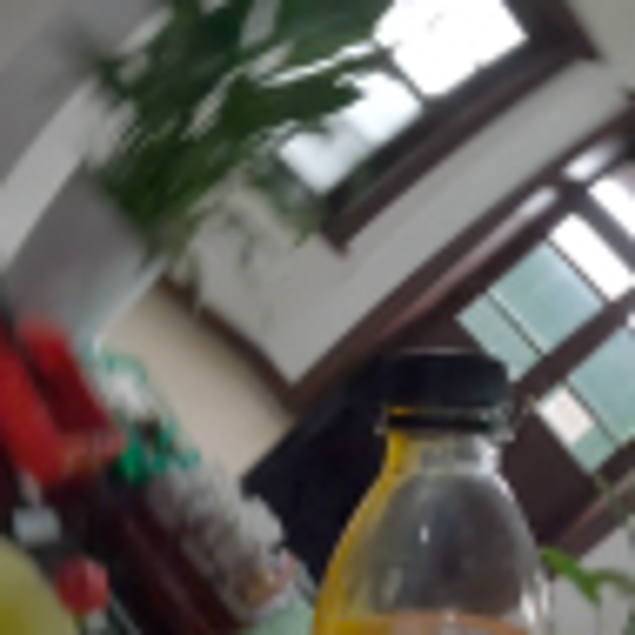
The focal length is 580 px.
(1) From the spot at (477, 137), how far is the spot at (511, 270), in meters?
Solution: 1.0 m
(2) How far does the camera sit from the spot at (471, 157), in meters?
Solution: 3.8 m
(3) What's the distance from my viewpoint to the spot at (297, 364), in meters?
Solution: 4.1 m
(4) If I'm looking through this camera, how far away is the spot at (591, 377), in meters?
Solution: 3.7 m
